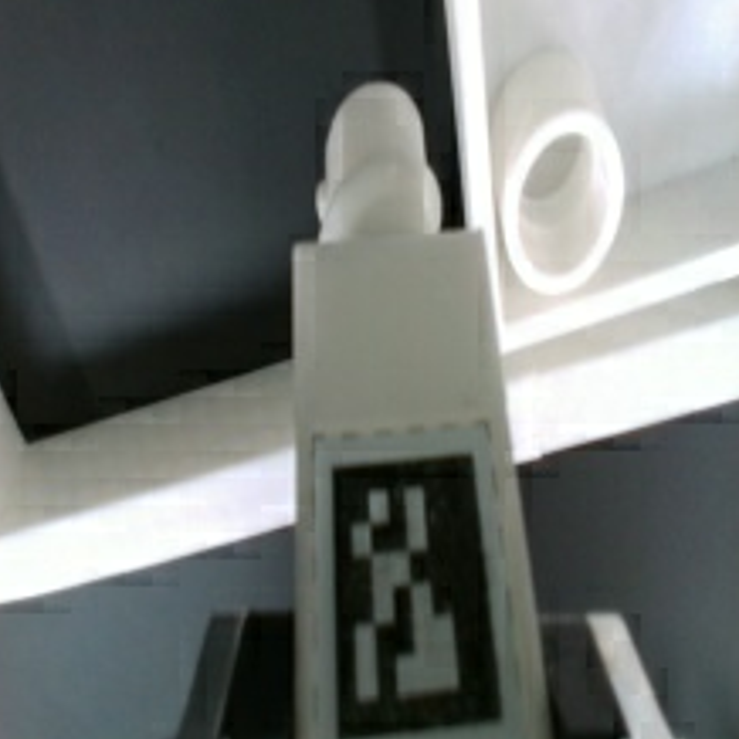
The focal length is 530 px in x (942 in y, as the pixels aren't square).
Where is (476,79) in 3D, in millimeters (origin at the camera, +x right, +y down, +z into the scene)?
(28, -42, 138)

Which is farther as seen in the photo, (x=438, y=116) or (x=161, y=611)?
(x=161, y=611)

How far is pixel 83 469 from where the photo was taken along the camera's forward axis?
0.209 m

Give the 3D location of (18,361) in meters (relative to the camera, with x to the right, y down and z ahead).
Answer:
(-0.135, -0.002, 0.209)

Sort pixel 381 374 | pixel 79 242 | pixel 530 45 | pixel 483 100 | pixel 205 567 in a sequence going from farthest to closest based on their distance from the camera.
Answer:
1. pixel 205 567
2. pixel 79 242
3. pixel 530 45
4. pixel 483 100
5. pixel 381 374

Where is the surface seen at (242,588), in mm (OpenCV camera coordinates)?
(-60, 58, 254)

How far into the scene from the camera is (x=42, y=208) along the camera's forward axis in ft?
0.611

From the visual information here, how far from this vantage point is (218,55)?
0.167 meters

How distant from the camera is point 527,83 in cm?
15.7

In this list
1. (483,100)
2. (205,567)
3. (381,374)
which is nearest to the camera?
(381,374)

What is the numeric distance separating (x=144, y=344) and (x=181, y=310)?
0.060 feet

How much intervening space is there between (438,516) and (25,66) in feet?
0.542

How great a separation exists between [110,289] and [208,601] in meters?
0.101

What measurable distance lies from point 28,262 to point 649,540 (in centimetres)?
26.0

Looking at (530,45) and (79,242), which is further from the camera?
(79,242)

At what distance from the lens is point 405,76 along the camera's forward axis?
16.8 cm

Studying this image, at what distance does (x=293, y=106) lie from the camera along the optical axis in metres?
0.172

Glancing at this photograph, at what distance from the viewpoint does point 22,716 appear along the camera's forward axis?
11.62 inches

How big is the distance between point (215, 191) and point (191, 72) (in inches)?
0.92

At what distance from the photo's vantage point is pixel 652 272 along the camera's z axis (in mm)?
161

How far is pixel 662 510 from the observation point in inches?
9.20

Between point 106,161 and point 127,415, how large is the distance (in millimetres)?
62

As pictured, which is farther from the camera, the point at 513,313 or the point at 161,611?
the point at 161,611
